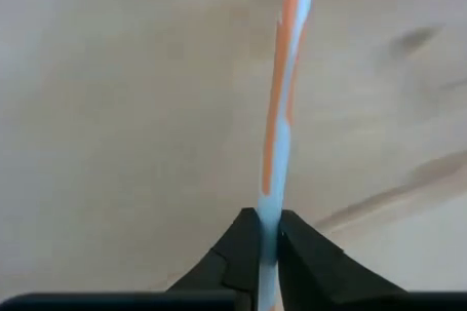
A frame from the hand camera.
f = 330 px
Measured from the fingertips in the gripper frame, the orange-and-white toothbrush @ 279,112 lies 0.4in to the right, 1.0in up and 2.2in forward.
